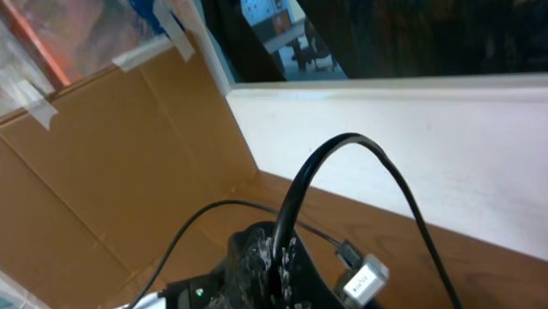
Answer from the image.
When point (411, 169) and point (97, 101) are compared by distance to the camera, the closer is point (411, 169).
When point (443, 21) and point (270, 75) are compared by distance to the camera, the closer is point (443, 21).
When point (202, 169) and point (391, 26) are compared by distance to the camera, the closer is point (391, 26).
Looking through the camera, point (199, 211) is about 43.4 in away.
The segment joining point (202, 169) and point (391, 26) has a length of 31.0 in.
